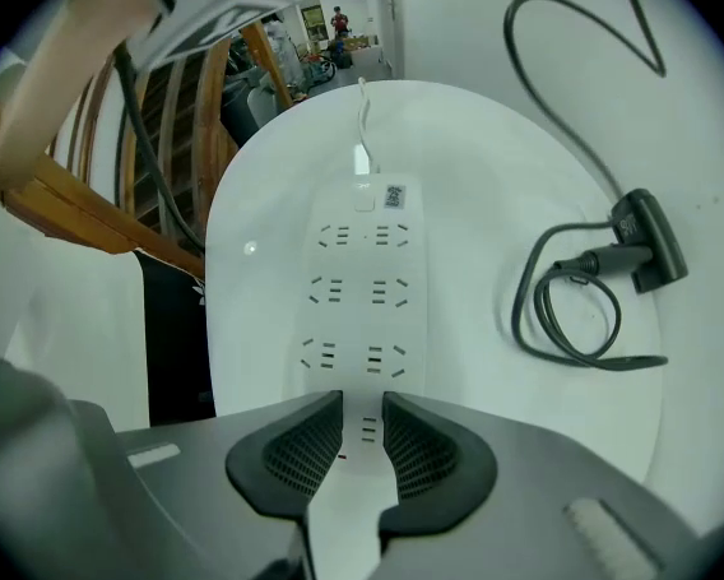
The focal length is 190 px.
1. Compute the depth of the point at column 499, row 223 in camera coordinates. [centimetres] Use a full sentence.
The photo places the point at column 499, row 223 at a depth of 15.6 cm.
2. What distance is the white power strip seen at column 361, row 284 from the camera at, in centimetres? Use a full sentence.
The estimated depth of the white power strip seen at column 361, row 284 from the camera is 13.0 cm.
3. Let me know the depth of the point at column 342, row 334. [centimetres] Use a full sentence.
The range from the camera to the point at column 342, row 334 is 12.3 cm.
4. What's the z-distance of the point at column 371, row 316 from the camera, in centimetres? Use a full sentence.
The depth of the point at column 371, row 316 is 12.4 cm.
